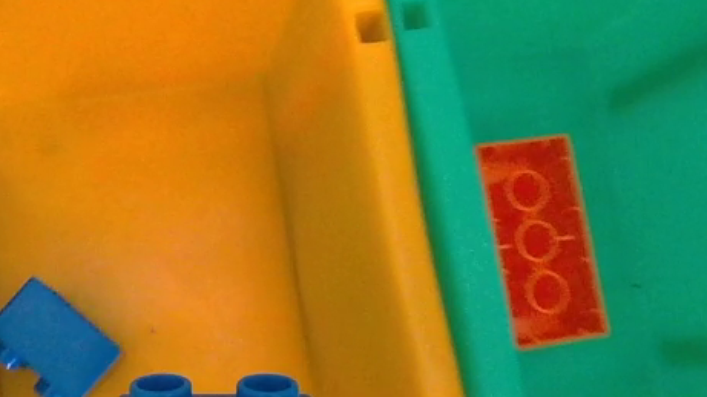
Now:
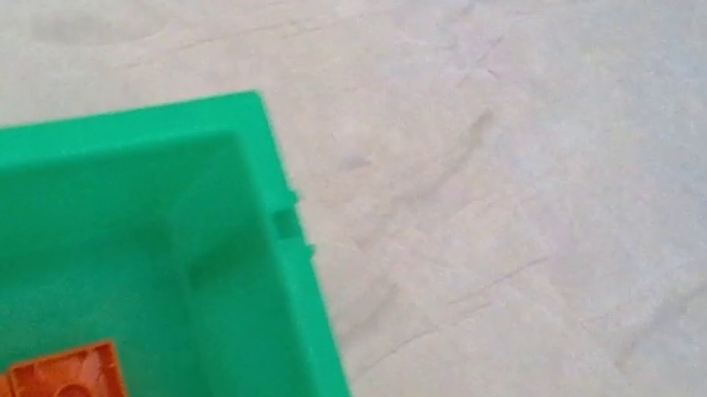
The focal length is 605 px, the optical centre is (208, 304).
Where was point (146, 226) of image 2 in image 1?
[570, 48]
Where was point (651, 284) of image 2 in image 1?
out of view
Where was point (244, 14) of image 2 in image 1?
out of view
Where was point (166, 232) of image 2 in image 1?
[587, 57]
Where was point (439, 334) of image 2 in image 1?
out of view
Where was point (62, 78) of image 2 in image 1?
out of view
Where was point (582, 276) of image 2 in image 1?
out of view
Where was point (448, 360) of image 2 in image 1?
out of view
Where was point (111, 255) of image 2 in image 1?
[532, 74]
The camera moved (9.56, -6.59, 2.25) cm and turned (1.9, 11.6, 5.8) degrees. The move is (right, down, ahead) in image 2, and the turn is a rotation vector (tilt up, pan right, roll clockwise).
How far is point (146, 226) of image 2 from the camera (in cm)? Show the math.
Same point in image 1: (570, 48)
Lens distortion: small
Without the rotation = (570, 48) rotated by (-1.9, -11.6, -5.8) degrees = (393, 66)
Disparity in x = 393 - 146 = 247 px
Pixels from centre = 393 - 208 = 185 px
Depth = (focal length × move right - pixels from centre × move ahead) / disparity = (605 × 9.56 - 185 × 2.25) / 247 = (5783.8 - 416.25) / 247 = 5367.55 / 247 = 21.7 cm
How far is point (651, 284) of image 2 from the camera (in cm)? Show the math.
Same point in image 1: out of view, so can't triangulate
Estimated depth ≈ 28.1 cm
